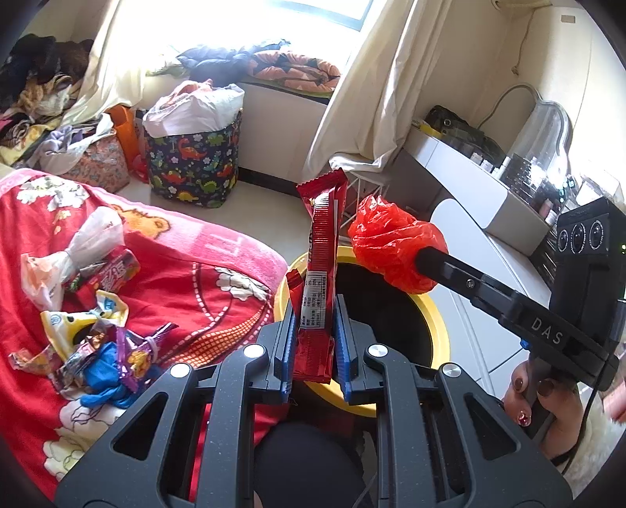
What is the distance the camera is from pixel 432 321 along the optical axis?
34.8 centimetres

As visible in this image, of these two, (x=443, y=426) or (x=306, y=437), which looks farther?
(x=306, y=437)

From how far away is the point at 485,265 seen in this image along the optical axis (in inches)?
20.15

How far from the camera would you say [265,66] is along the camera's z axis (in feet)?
3.502

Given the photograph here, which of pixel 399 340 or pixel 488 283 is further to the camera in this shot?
pixel 399 340

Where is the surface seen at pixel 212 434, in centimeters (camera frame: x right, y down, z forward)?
(-2.5, 4.6, 4.3)

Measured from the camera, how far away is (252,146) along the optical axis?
135.3cm

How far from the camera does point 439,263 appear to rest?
0.131 m

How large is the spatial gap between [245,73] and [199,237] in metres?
1.246

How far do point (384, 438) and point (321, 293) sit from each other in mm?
68

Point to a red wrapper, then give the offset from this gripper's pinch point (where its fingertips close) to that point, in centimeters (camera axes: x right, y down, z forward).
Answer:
[319,274], offset (0.3, -2.4, -2.4)

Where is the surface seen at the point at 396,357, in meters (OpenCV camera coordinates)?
(0.029, 0.037, 0.073)

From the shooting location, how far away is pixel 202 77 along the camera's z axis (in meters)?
1.001

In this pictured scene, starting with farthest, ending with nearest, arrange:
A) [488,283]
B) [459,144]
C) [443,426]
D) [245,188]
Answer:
1. [245,188]
2. [459,144]
3. [488,283]
4. [443,426]

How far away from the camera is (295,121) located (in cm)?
125.9

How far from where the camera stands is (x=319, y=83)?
112.6 cm

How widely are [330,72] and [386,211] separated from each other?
134.1 centimetres

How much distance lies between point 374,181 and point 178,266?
1045 millimetres
